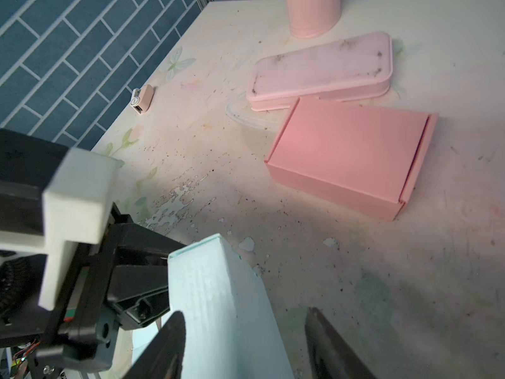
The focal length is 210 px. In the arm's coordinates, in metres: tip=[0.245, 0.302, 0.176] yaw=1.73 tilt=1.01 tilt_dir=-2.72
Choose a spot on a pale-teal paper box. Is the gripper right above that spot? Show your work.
Pale-teal paper box: at (213, 295)
Going straight down, the gripper lands at: (299, 319)
Error right in the image ≈ -0.025 m
Error up in the image ≈ 0.012 m
Image right, in the arm's axes = (cos(yaw), sin(yaw)) = (cos(1.73), sin(1.73)) = (-0.159, 0.987)
Image up, in the arm's axes = (-sin(yaw), cos(yaw)) = (-0.987, -0.159)
Move = error right × image right + error up × image up = -0.025 × (-0.159, 0.987) + 0.012 × (-0.987, -0.159) = (-0.008, -0.027) m
Target = tip + move = (0.245, 0.302) + (-0.008, -0.027) = (0.237, 0.275) m
Distance to move = √((-0.008)² + (-0.027)²) = 0.028 m
Lined up (within 0.02 m)? 0.028 ≥ 0.02, so no
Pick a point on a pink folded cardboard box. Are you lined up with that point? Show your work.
Pink folded cardboard box: at (347, 157)
Going straight down, the gripper lands at: (299, 319)
Error right in the image ≈ 0.078 m
Error up in the image ≈ 0.145 m
Image right, in the arm's axes = (cos(yaw), sin(yaw)) = (cos(1.73), sin(1.73)) = (-0.159, 0.987)
Image up, in the arm's axes = (-sin(yaw), cos(yaw)) = (-0.987, -0.159)
Move = error right × image right + error up × image up = 0.078 × (-0.159, 0.987) + 0.145 × (-0.987, -0.159) = (-0.156, 0.054) m
Target = tip + move = (0.245, 0.302) + (-0.156, 0.054) = (0.089, 0.356) m
Distance to move = √((-0.156)² + 0.054²) = 0.165 m
Lined up (within 0.02 m)? 0.165 ≥ 0.02, so no
